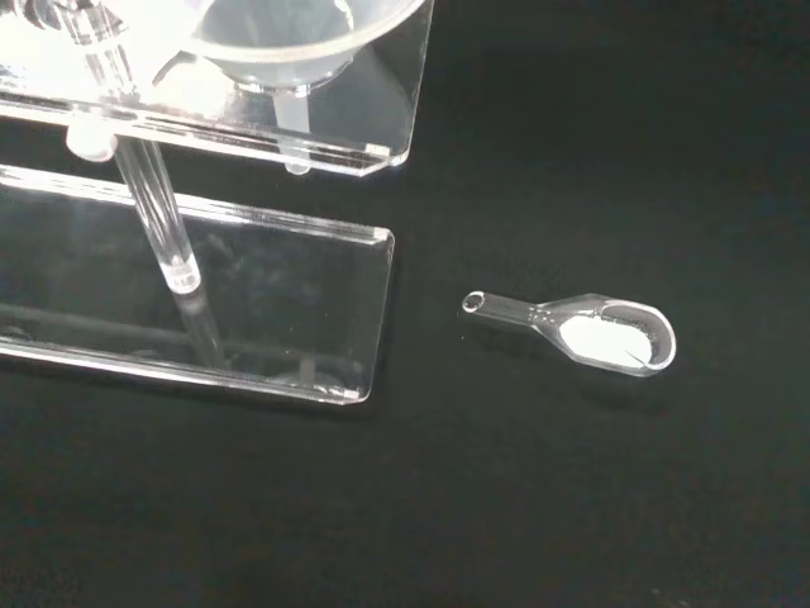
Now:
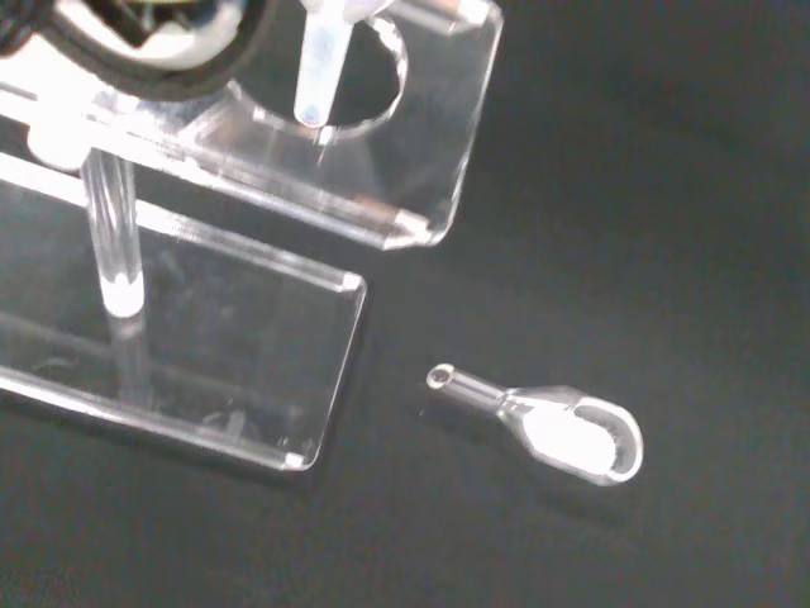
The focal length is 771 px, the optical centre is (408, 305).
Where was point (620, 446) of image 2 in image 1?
[654, 340]
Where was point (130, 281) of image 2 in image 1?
[184, 261]
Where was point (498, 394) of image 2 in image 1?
[528, 310]
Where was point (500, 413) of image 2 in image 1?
[534, 326]
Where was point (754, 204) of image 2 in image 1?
[764, 91]
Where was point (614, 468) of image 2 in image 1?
[652, 360]
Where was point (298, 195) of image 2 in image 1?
[283, 148]
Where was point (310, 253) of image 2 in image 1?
[339, 216]
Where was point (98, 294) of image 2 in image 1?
[161, 277]
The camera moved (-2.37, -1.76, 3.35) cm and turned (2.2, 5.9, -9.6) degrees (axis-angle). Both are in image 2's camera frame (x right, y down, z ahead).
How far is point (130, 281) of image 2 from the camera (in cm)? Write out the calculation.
In image 1: (184, 261)
Lens distortion: small
With the camera's turn undone = (184, 261) rotated by (-2.2, -5.9, 9.6) degrees = (104, 245)
Shift in y = 245 - 281 = -36 px
Pixels from centre = 245 - 305 = -60 px
Depth = (focal length * move down - pixels from centre * move ahead) / shift = (771 * (-1.76) - (-60) * 3.35) / (-36) = (-1356.96 - (-201)) / (-36) = -1155.96 / (-36) = 32.1 cm
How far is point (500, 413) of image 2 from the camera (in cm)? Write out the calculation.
In image 1: (534, 326)
Lens distortion: small
With the camera's turn undone = (534, 326) rotated by (-2.2, -5.9, 9.6) degrees = (446, 369)
Shift in x = 446 - 500 = -54 px
Pixels from centre = 446 - 408 = 38 px
Depth = (focal length * move right - pixels from centre * move ahead) / shift = (771 * (-2.37) - 38 * 3.35) / (-54) = (-1827.27 - 127.3) / (-54) = -1954.57 / (-54) = 36.2 cm
